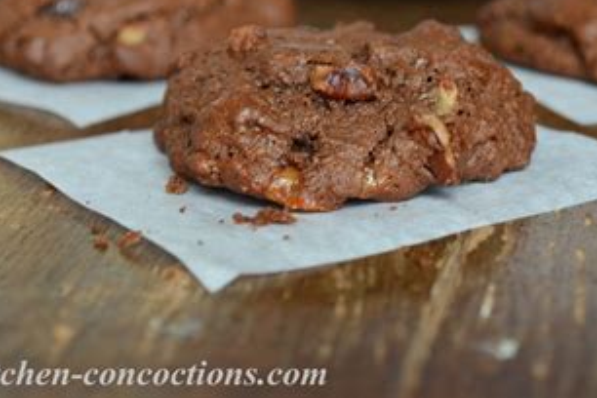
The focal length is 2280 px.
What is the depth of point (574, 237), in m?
0.39
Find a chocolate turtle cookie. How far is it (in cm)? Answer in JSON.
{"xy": [344, 116], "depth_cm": 41.2}
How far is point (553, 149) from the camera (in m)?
0.44
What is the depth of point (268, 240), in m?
0.39
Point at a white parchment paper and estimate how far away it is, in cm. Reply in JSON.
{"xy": [317, 235], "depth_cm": 39.1}
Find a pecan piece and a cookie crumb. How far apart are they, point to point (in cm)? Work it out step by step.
Pecan piece: pixel (344, 82), depth ~ 41.1 cm
Cookie crumb: pixel (266, 217), depth ~ 39.6 cm
Difference across the image ~ 2.7 cm
Depth difference = 41.1 - 39.6 = 1.5 cm
Straight-line distance = sqrt(difference across the image**2 + depth difference**2) = sqrt(2.7**2 + 1.5**2) = 3.1 cm
